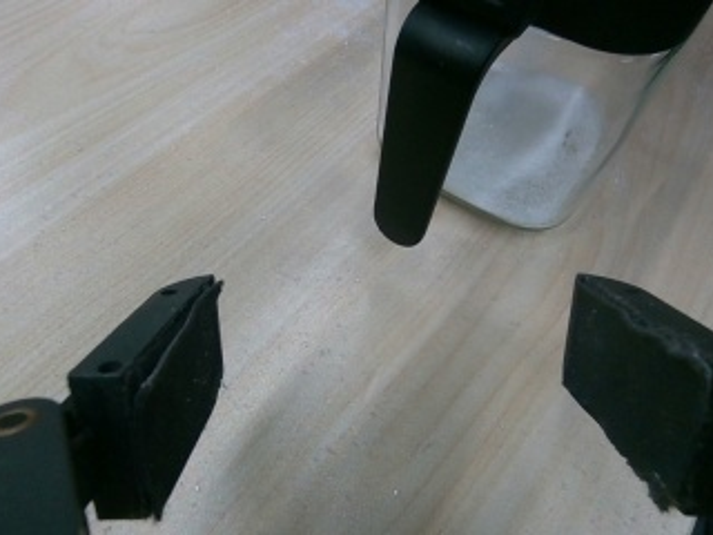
1. How far are point 210,393 and point 435,288 from each other? Answer in cm.
7.6 cm
2. Depth-wise, point 497,462 or point 584,393: which comes first?
point 584,393
3. Who is nearer to the camera, point 435,288 or point 210,393?
point 210,393
4. Checking: how far is point 678,335 from my camera right now? Answer in cm.
6.8 cm
